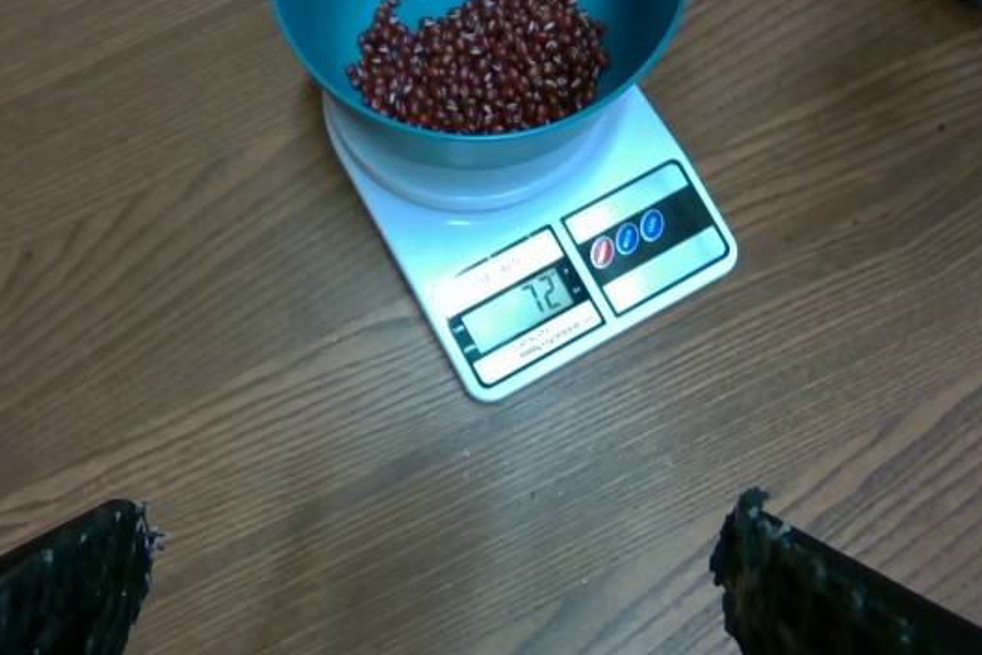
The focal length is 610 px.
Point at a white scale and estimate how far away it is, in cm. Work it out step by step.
Location: (554, 245)
Edges: (395, 257), (656, 115)
Span in the image = √((656 − 395)² + (257 − 115)²) = 297 px
True span ≈ 15.1 cm
Depth = focal length × true span ÷ span in the image = 610 × 15.1 ÷ 297 = 31.0 cm
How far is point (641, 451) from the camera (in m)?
0.293
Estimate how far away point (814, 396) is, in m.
0.296
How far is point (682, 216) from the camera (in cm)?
29.8
